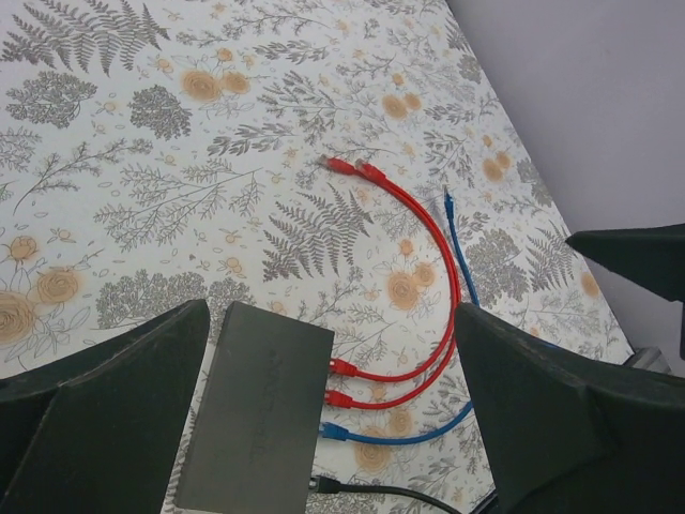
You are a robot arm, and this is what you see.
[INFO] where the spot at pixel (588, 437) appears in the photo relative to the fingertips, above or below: below
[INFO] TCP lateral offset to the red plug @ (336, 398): right: 0.3 centimetres
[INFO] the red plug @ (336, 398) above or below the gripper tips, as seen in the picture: below
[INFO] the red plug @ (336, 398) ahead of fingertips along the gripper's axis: 6.6 centimetres
